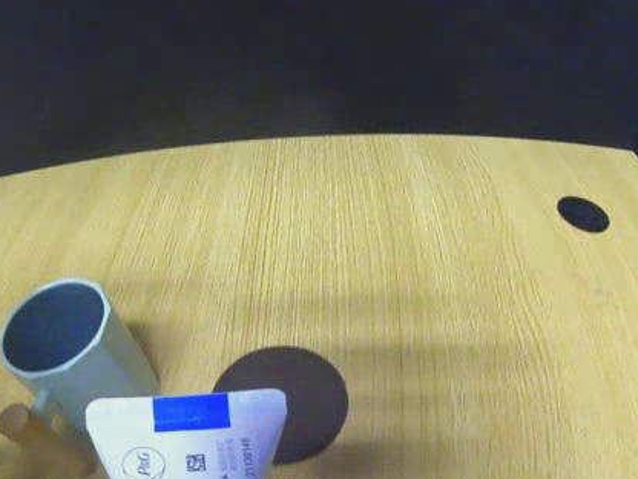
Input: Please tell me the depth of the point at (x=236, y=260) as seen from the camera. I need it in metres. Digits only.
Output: 0.407
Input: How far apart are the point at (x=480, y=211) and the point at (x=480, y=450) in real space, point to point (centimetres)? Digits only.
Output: 24.6
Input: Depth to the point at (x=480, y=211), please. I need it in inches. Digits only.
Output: 17.4
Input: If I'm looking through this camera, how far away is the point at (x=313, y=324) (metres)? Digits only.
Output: 0.351
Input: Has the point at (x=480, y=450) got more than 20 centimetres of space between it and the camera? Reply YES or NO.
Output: YES
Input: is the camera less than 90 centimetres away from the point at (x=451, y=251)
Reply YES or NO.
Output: YES
